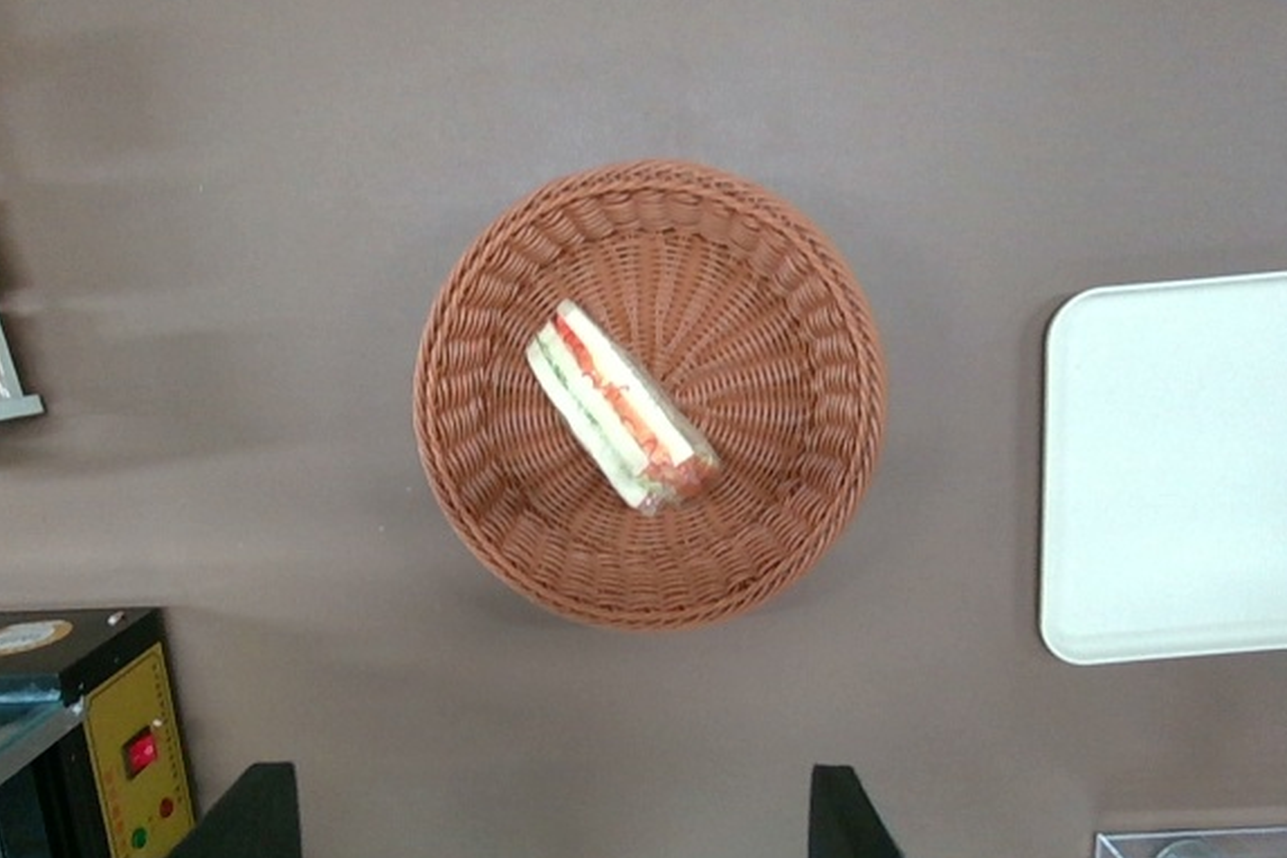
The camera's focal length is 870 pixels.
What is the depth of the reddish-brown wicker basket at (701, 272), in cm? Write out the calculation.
Real size ≈ 29.0 cm
Opposite edges: (650, 160), (650, 627)
Apparent size = 627 − 160 = 467 px
Distance from the camera = focal length × real size ÷ apparent size = 870 × 29.0 ÷ 467 = 54.0 cm
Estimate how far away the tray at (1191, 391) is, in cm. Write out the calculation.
Real size ≈ 26.4 cm
Opposite edges: (1189, 281), (1189, 654)
Apparent size = 654 − 281 = 373 px
Distance from the camera = focal length × real size ÷ apparent size = 870 × 26.4 ÷ 373 = 61.6 cm
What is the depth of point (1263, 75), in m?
0.540
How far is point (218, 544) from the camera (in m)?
0.625
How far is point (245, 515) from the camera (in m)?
0.620
